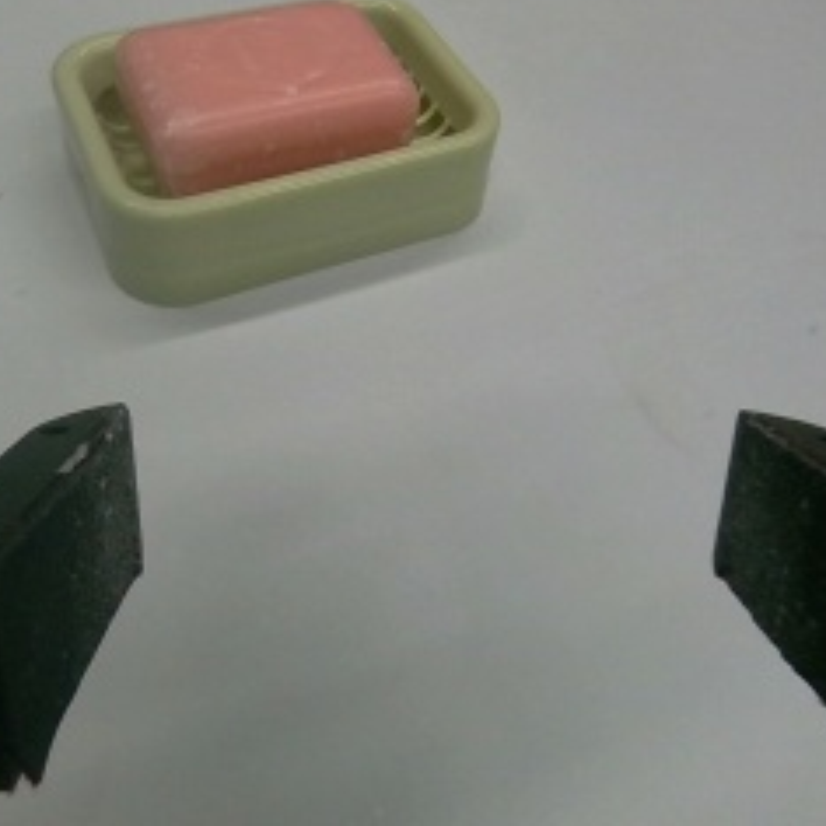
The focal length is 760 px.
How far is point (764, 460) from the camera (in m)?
0.087
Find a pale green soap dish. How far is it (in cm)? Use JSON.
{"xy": [201, 246], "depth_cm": 20.4}
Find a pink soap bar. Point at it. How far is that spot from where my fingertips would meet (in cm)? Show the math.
Where the fingertips would meet: at (418, 457), depth ≈ 11.4 cm
Pink soap bar: at (267, 92), depth ≈ 20.4 cm
Forward = object depth − fingertip depth = 20.4 − 11.4 = 9.0 cm
Right of the fingertips ≈ -3.3 cm
Down from the fingertips ≈ -9.2 cm
Distance = √(forward² + right² + down²) = √(9.0² + (-3.3)² + (-9.2)²) = 13.3 cm
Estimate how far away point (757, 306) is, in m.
0.242
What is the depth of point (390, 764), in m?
0.160
